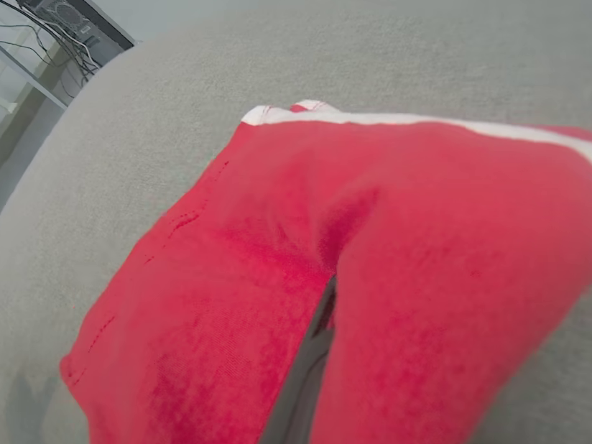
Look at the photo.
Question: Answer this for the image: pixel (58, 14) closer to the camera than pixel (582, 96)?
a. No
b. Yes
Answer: a.

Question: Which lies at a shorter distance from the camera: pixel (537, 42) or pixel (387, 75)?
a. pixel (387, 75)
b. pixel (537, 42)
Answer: b.

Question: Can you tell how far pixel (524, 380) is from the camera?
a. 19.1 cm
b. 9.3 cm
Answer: b.

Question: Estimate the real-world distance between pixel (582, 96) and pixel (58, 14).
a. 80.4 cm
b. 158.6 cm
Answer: b.

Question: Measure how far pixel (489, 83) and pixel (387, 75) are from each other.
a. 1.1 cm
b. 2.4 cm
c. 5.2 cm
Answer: c.

